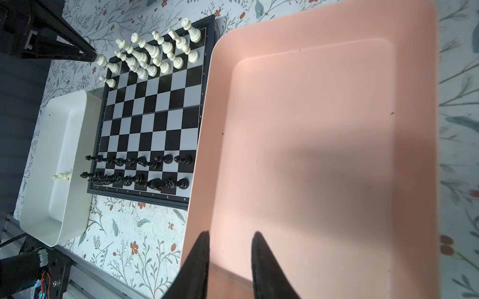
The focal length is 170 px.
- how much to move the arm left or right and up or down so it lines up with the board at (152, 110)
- left: 4.6 inches, up: 0.6 inches
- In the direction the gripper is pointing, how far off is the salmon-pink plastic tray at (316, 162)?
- about 3.1 inches
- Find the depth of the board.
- about 10.2 inches
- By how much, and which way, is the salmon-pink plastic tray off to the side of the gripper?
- right: 3.4 inches
